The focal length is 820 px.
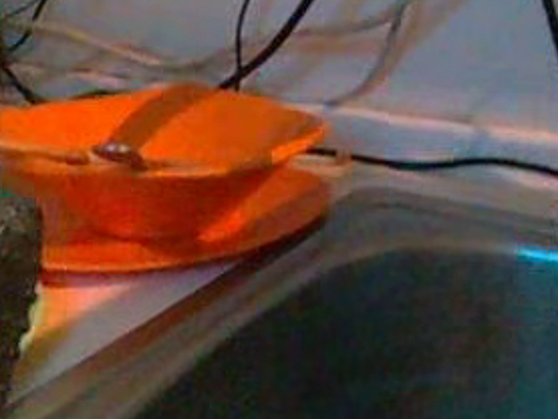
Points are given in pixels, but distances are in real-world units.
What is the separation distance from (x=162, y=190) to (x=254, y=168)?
0.152 feet

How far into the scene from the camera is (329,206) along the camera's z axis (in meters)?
0.46

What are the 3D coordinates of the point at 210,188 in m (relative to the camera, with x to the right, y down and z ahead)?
(-0.034, -0.011, 0.401)

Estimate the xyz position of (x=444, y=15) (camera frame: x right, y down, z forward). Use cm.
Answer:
(10.4, -12.4, 50.9)

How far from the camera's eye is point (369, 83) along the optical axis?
1.826 feet

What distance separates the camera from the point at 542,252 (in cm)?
44.0

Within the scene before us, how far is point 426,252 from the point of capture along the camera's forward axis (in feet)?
1.47

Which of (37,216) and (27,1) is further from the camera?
(27,1)

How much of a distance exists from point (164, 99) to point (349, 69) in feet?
0.43

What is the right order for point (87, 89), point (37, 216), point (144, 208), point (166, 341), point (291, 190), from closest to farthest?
point (37, 216) < point (166, 341) < point (144, 208) < point (291, 190) < point (87, 89)

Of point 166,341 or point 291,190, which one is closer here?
point 166,341

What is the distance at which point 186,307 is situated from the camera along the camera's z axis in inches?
14.81

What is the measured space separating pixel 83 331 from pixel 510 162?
298mm

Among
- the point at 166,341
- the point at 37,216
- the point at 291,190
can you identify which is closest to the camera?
the point at 37,216

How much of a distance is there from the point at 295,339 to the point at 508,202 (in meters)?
0.17

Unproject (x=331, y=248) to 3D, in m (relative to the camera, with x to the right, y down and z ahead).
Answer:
(0.028, 0.021, 0.442)

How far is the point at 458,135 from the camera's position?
534 millimetres

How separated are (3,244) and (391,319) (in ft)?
1.23

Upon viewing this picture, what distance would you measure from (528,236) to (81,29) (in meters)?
0.42

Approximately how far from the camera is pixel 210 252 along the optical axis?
41.1cm

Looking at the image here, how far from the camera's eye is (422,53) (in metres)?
0.53

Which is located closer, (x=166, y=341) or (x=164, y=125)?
(x=166, y=341)

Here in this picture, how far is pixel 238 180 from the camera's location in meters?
0.40
